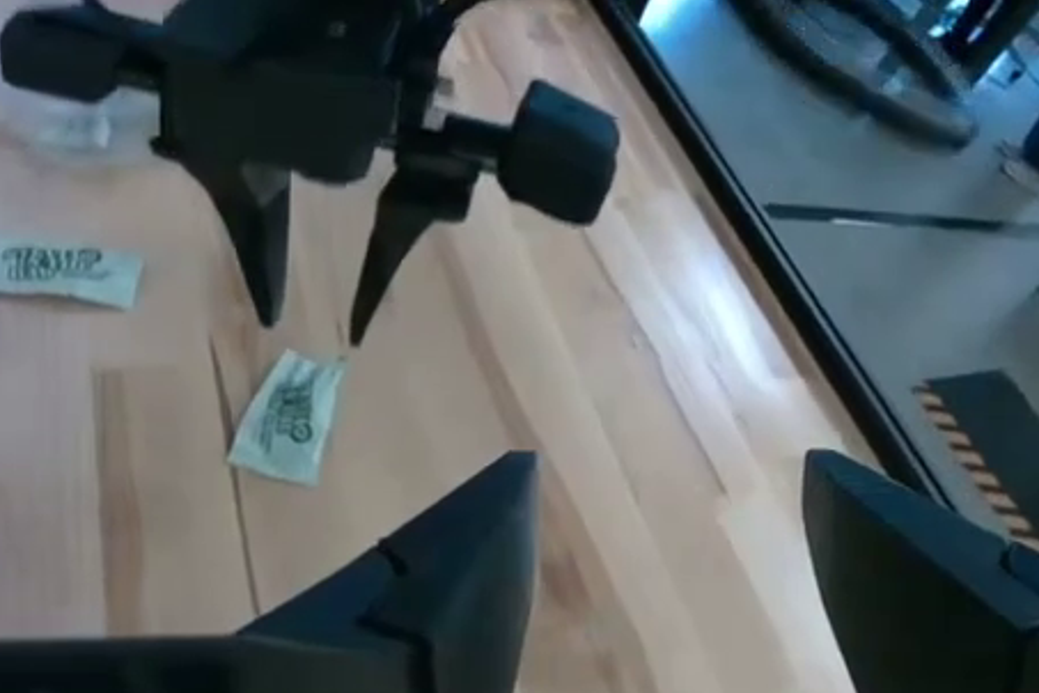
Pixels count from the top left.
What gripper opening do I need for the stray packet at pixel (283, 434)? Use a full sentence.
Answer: Measured across, the stray packet at pixel (283, 434) comes to 0.034 meters.
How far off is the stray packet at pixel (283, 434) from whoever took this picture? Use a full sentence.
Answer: The distance between the lens and the stray packet at pixel (283, 434) is 0.307 meters.
